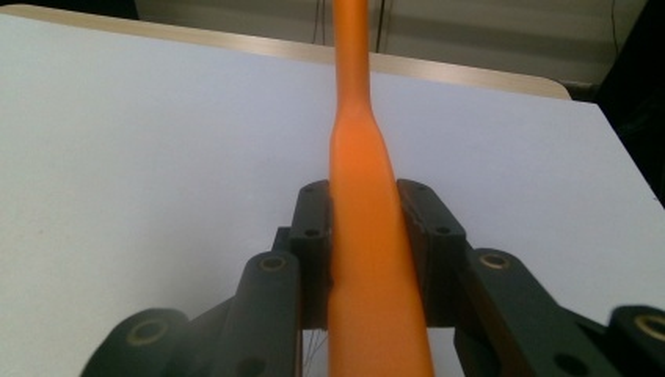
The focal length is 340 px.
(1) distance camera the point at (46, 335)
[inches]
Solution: Around 5.5 in
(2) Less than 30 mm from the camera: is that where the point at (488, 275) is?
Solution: No
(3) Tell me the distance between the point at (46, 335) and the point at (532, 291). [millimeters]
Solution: Around 177 mm
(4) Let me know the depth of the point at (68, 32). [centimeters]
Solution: Around 38.8 cm
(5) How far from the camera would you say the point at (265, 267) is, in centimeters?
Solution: Around 7.1 cm
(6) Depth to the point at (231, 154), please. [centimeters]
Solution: Around 23.2 cm
